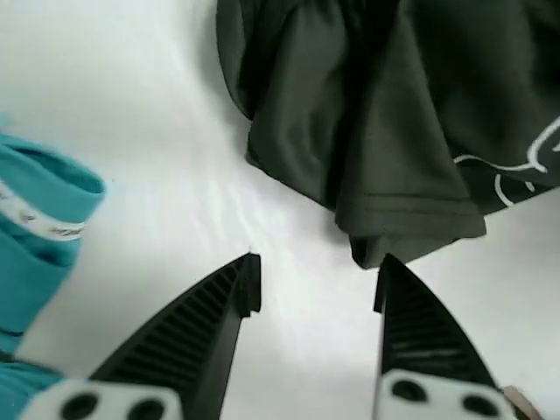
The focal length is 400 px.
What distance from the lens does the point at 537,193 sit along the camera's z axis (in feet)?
0.588

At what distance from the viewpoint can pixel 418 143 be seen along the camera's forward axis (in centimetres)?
16.4

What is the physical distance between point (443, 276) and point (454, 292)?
1.4cm

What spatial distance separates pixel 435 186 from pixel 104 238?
0.493 feet

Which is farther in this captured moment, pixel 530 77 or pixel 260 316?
pixel 260 316

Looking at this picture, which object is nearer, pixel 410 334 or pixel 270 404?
pixel 410 334

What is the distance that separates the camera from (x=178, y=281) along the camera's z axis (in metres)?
0.196

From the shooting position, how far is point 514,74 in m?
0.147

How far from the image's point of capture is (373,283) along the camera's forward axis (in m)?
0.203

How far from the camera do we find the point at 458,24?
14.0 centimetres

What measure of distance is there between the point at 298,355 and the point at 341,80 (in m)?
0.151

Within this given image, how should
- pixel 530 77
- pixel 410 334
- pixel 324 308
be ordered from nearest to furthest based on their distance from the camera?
pixel 410 334 < pixel 530 77 < pixel 324 308

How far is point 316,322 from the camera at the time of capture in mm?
214

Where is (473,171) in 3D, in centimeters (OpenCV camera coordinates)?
(9.1, -1.5, 18.0)

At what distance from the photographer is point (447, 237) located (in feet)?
0.604

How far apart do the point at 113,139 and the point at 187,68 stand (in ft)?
0.139

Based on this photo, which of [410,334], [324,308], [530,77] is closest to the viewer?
[410,334]

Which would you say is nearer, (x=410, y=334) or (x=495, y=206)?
(x=410, y=334)

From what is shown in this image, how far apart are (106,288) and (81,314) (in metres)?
0.022

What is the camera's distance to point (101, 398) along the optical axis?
2.83 inches

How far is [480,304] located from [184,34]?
0.644ft

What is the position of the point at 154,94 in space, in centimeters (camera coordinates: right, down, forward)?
(-4.5, -4.3, 15.4)

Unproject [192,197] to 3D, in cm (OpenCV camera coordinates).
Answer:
(-3.4, -0.3, 17.3)
